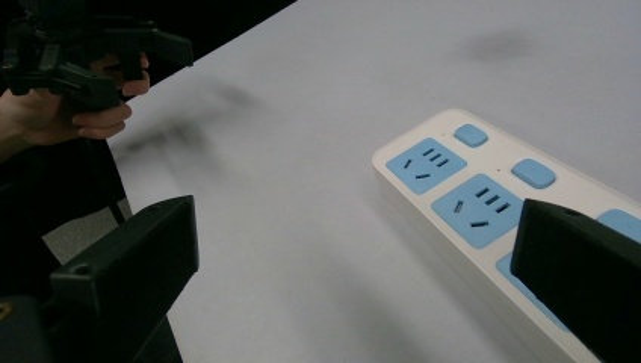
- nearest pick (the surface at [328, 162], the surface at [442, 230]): The surface at [442, 230]
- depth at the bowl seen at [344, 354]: Bowl not found
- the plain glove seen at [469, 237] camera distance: Not in the image
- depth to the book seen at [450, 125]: Not in the image
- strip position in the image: [484, 200]
